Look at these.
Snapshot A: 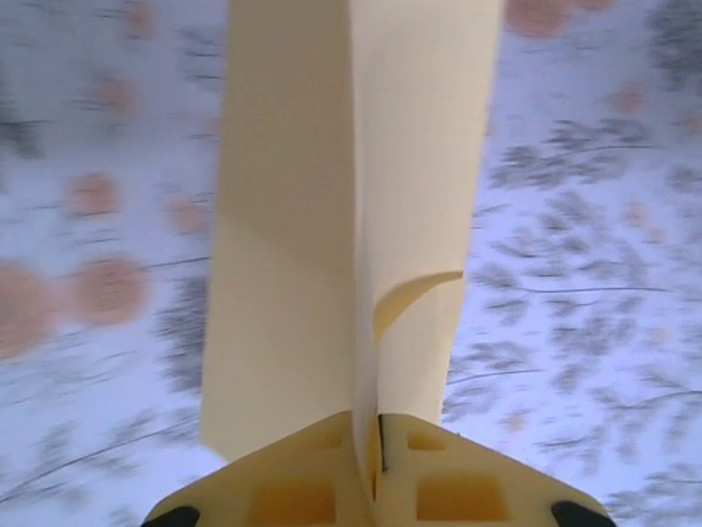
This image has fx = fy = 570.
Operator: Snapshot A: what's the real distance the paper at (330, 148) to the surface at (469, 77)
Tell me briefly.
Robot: About 3.6 in apart.
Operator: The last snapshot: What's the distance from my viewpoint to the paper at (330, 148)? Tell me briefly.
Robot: 9.4 in or so.
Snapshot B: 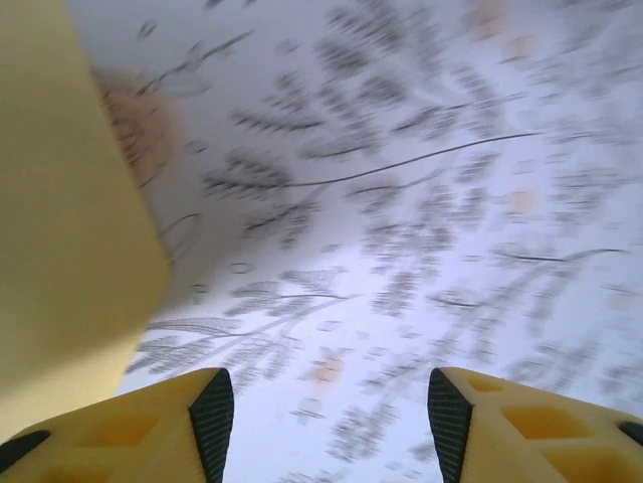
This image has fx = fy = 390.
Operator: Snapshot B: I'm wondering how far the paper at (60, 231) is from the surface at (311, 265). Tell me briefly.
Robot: Just about 2.8 in.
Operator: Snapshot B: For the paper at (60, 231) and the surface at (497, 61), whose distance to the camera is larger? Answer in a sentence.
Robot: That's the surface at (497, 61).
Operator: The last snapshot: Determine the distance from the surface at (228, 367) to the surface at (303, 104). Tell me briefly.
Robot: Estimated: 3.3 in.
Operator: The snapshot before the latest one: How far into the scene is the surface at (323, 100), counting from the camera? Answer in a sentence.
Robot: The surface at (323, 100) sits about 9.5 in away.
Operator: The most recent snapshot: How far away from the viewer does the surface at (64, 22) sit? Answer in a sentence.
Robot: I'd estimate 3.5 in.
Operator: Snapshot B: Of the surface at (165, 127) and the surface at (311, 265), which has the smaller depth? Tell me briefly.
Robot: The surface at (165, 127), it seems.
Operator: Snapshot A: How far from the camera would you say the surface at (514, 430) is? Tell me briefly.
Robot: 11.0 in.
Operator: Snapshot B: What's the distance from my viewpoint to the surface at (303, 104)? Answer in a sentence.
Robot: The camera is 4.5 in from the surface at (303, 104).
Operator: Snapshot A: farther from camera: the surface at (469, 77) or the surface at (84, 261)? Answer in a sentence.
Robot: The surface at (469, 77) is deeper.
